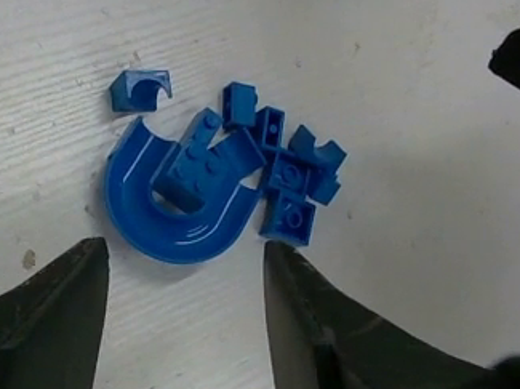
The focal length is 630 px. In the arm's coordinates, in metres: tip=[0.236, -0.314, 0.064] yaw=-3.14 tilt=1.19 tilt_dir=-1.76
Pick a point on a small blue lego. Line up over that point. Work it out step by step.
Small blue lego: pixel (135, 88)
Where the gripper would land: (120, 278)
Offset right in the picture ≈ -0.001 m
Offset up in the picture ≈ 0.060 m
Picture right, in the arm's axes = (cos(yaw), sin(yaw)) = (cos(-3.14), sin(-3.14)) = (-1.000, -0.002)
Picture up, in the arm's axes = (-sin(yaw), cos(yaw)) = (0.002, -1.000)
Move = offset right · picture right + offset up · picture up = -0.001 · (-1.000, -0.002) + 0.060 · (0.002, -1.000) = (0.001, -0.060) m
Goal = tip + move = (0.236, -0.314) + (0.001, -0.060) = (0.237, -0.374) m
Length of the move = √(0.001² + (-0.060)²) = 0.060 m
Lined up already (within 0.02 m)? 0.060 ≥ 0.02, so no
